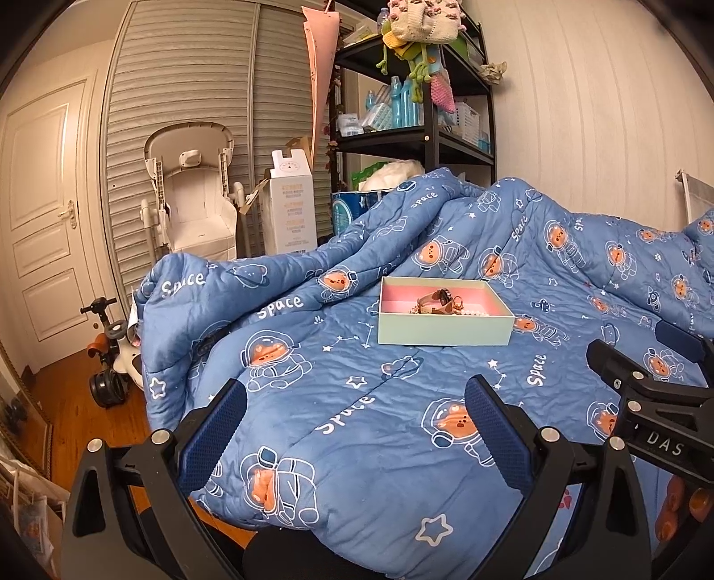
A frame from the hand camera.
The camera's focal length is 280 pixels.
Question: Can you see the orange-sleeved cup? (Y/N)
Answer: N.

